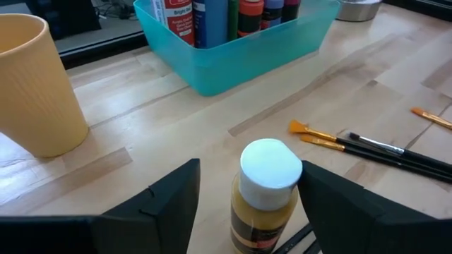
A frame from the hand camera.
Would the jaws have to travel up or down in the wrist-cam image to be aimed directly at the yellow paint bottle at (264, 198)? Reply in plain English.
Move the hand down.
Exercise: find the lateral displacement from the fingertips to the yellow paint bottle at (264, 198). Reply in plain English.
Should be 0.007 metres right.
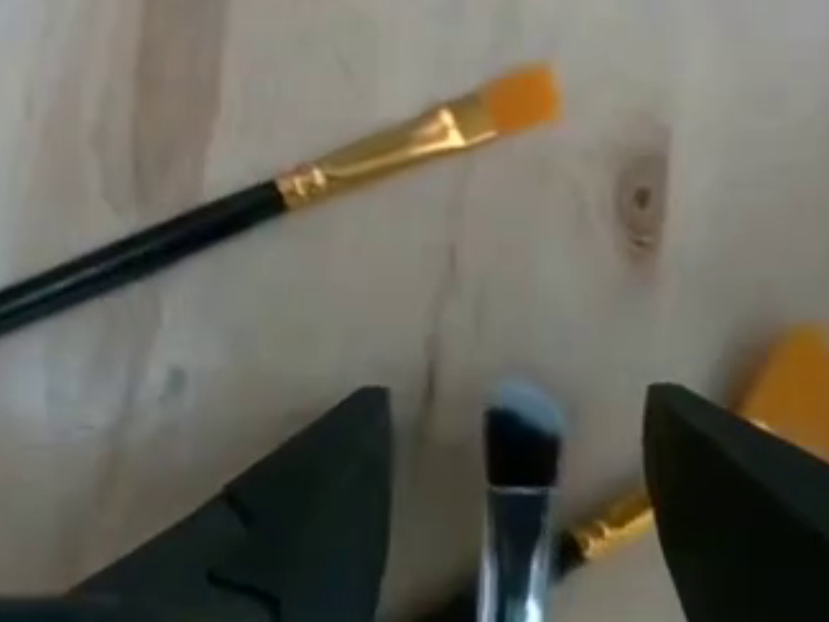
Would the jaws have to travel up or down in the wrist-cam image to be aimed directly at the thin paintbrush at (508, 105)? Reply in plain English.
Move the hand up.
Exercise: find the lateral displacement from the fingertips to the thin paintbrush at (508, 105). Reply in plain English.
Should be 0.003 metres left.
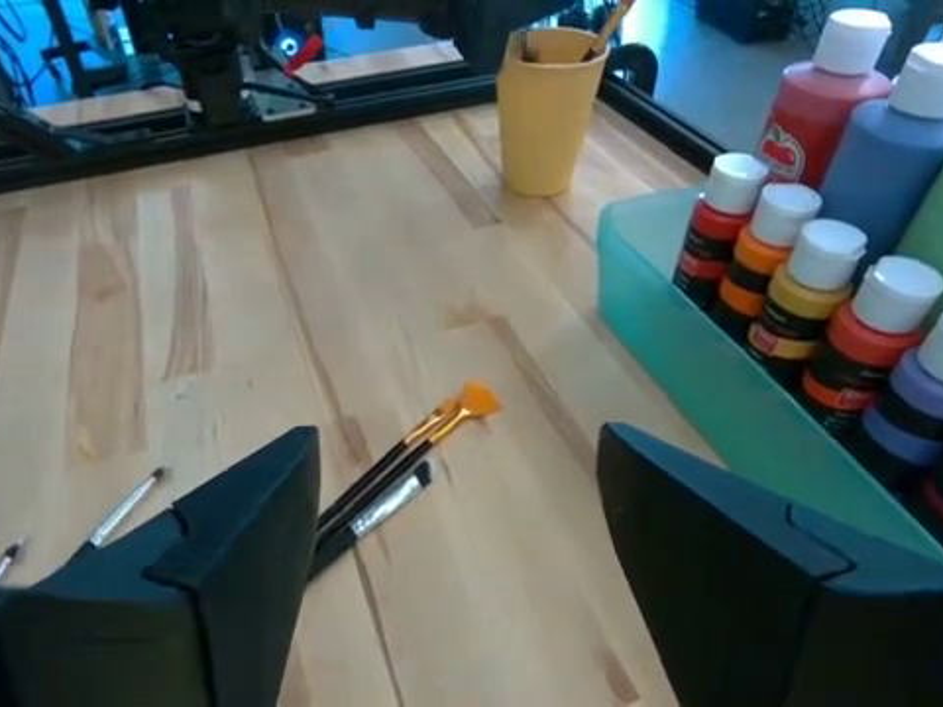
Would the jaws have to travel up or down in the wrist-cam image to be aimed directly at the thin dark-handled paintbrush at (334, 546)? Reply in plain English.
Move the hand down.
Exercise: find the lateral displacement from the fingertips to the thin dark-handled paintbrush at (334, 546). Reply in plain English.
Should be 0.046 metres left.
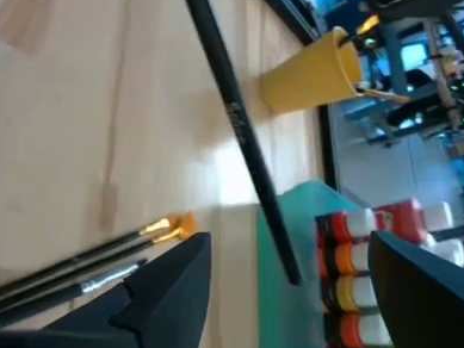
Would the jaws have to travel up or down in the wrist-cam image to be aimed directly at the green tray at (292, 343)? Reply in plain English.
Move the hand down.
